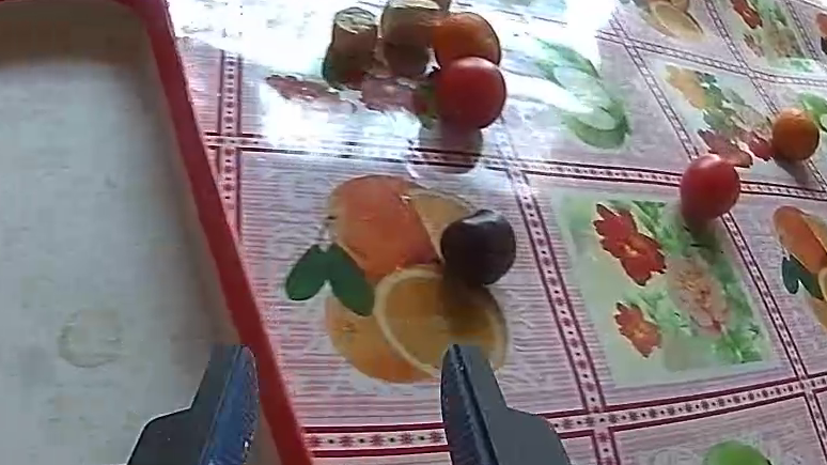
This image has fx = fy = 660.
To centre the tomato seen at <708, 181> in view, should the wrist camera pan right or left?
right
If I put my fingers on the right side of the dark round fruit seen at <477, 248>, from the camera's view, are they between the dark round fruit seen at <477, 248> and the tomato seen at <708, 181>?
yes
